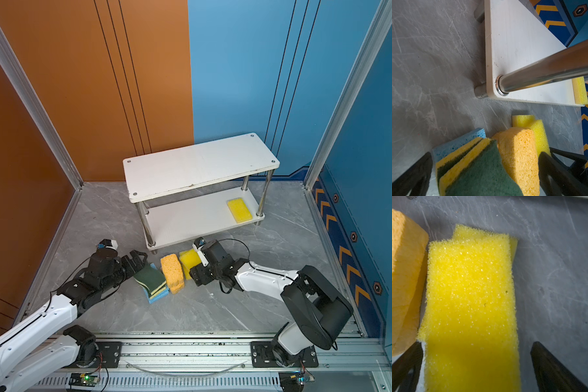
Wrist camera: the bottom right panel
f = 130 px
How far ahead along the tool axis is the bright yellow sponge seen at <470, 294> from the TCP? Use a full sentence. Looking down the gripper's axis, the fingertips are behind the bright yellow sponge seen at <470, 294> by 0.6 inches.
